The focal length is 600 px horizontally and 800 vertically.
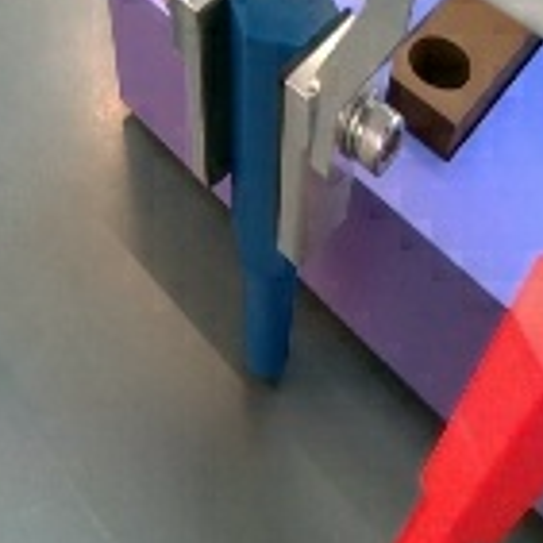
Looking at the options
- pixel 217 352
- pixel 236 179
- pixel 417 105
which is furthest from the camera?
pixel 217 352

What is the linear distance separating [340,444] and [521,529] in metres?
0.058

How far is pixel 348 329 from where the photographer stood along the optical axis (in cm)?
21.6

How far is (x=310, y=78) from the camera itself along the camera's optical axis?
0.118m

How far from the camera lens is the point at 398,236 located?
174mm

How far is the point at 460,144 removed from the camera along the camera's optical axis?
186mm

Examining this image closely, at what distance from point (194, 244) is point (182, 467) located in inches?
2.69

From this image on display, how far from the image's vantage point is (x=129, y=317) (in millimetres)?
211

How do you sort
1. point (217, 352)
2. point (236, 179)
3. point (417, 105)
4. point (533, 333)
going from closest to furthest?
point (533, 333), point (236, 179), point (417, 105), point (217, 352)

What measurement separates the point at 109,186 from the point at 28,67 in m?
0.069

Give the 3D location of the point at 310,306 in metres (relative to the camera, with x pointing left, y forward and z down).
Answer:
(-0.014, 0.220, 0.010)

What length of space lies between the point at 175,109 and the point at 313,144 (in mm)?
117

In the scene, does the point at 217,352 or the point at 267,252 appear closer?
the point at 267,252

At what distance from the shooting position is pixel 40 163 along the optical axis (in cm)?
24.1

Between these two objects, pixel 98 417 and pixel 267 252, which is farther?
pixel 98 417

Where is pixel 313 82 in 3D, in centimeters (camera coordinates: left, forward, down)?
(-0.8, 11.6, -2.7)

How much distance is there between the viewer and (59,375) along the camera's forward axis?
0.198 m

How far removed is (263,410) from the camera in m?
0.199

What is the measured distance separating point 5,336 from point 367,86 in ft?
0.485

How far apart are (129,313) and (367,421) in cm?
8.8

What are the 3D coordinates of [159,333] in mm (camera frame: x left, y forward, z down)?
(39, 209, 16)

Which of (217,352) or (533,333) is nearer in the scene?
(533,333)

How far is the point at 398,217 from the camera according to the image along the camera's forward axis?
0.171m
